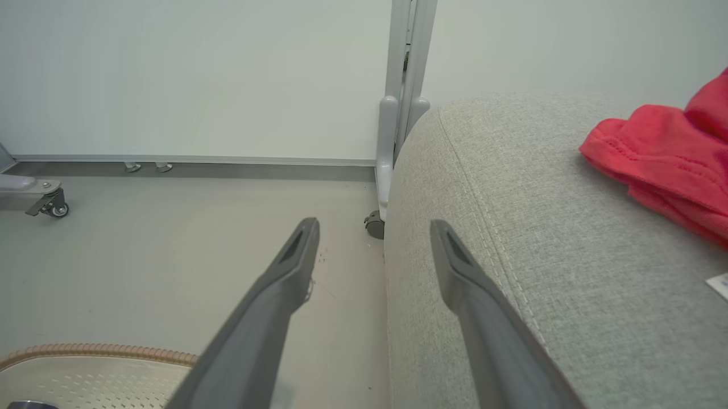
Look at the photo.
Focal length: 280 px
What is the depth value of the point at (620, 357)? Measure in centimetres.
Roughly 10.8 cm

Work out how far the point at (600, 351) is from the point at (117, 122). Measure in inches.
Roughly 34.1 in

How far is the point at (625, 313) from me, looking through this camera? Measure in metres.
Roughly 0.118 m

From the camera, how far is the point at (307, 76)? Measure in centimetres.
Roughly 56.8 cm

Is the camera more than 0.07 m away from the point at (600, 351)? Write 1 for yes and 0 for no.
1

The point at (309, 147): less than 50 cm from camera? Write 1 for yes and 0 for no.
0

